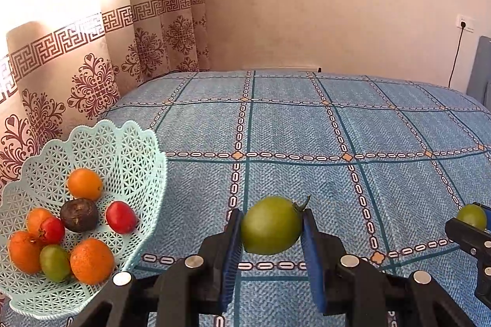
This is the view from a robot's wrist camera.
Q: closer to camera: the mint lattice basket @ [128, 150] or the dark fruit @ [79, 215]?
A: The dark fruit.
Q: closer one? the blue patterned bedspread @ [351, 142] / the green tomato @ [271, 231]
A: The green tomato.
Q: From this photo, how wide is the green tomato @ [271, 231]? No need to be exact. Don't use digits.
A: Twenty-nine millimetres.
Q: Roughly how far is the dark fruit @ [79, 215] from the blue patterned bedspread @ [351, 142] in the actual scene? No need to be exact. Don't use digits.
A: Three hundred twelve millimetres.
Q: Say how far the mint lattice basket @ [128, 150] is from the green tomato @ [271, 231]. No need to be exact. Don't use digits.
A: One hundred ninety-seven millimetres.
